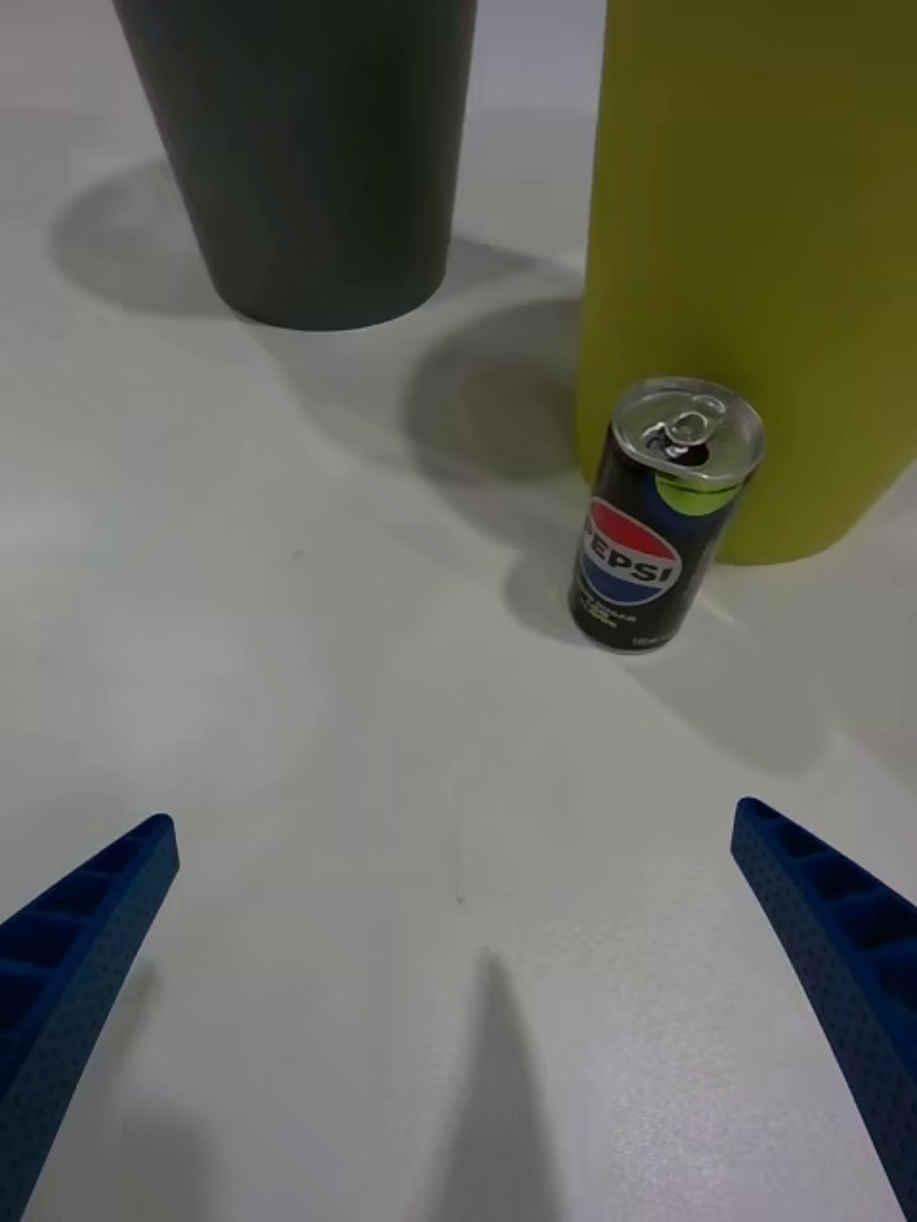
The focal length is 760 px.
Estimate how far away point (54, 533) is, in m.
0.344
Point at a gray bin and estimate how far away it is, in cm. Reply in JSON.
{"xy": [316, 153], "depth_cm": 36.3}
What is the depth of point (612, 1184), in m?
0.206
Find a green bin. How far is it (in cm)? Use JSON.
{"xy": [765, 249], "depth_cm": 23.1}
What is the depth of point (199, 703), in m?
0.294
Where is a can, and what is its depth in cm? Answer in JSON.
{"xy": [661, 516], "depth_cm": 25.2}
